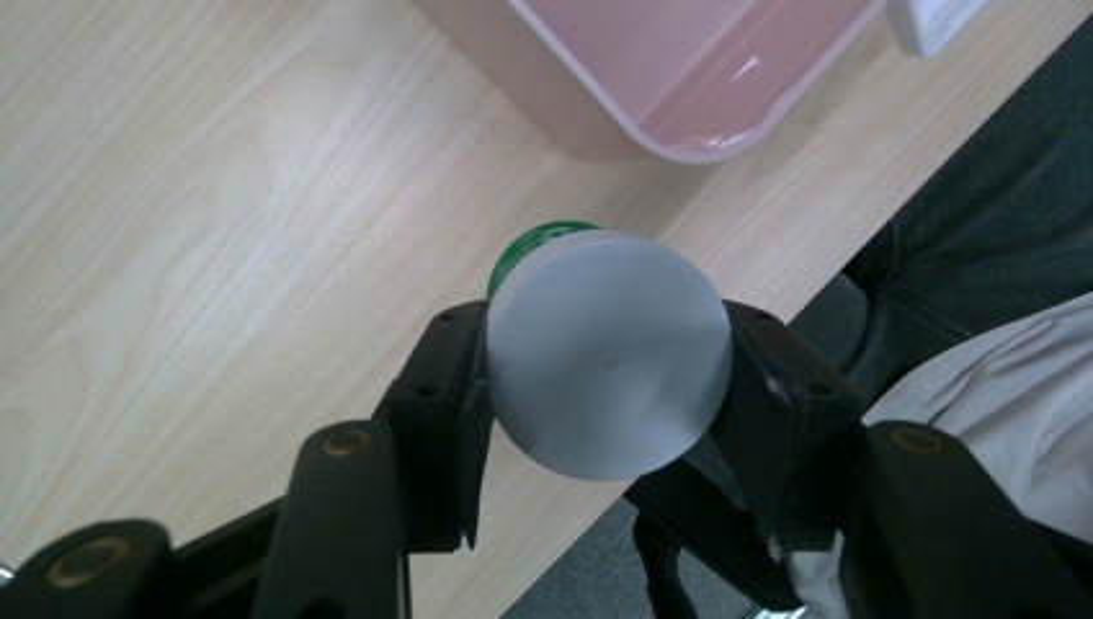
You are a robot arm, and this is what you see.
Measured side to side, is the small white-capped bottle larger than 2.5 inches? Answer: nope
